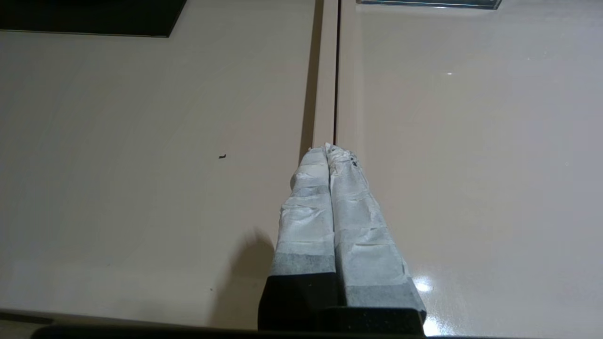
How far off is the surface at column 577, row 231 from whoever took this picture (millimeters)?
Roughly 214 mm
How far off is the surface at column 255, row 101 from whoever took this picture (millimeters)?
Roughly 279 mm
How far off is the surface at column 302, row 18 from whoever took this picture (millimeters)?
Roughly 334 mm
How far off is the surface at column 227, row 70 from whoever took this picture (millimeters)?
Roughly 298 mm
How far off is the surface at column 188, row 36 from whoever took this picture (millimeters)?
Roughly 324 mm
How far off is the surface at column 539, row 186 from whoever took this picture (millimeters)?
Roughly 232 mm
